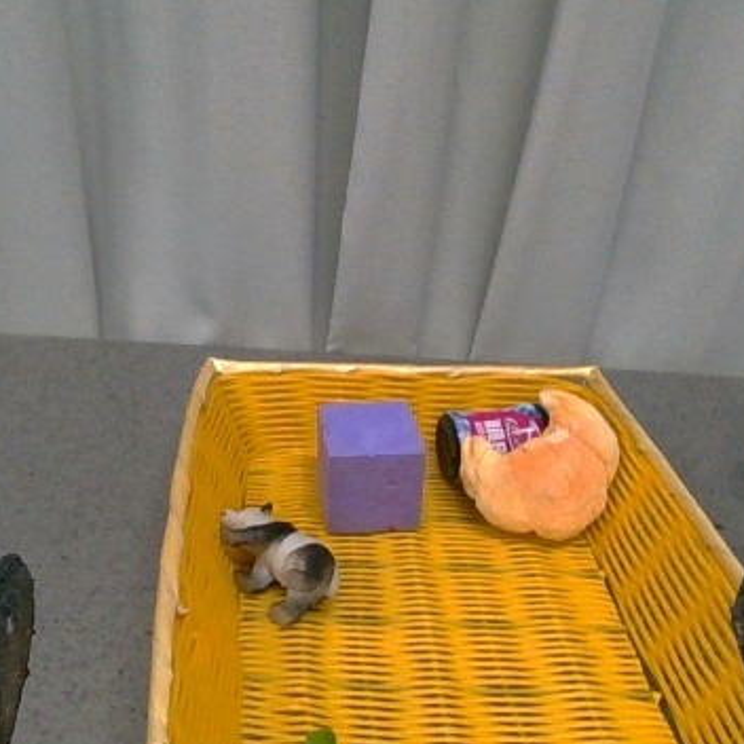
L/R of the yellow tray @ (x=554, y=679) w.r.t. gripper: right
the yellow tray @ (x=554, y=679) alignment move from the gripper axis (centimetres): right 12.3, down 26.0
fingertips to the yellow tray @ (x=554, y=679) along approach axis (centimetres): 23.4
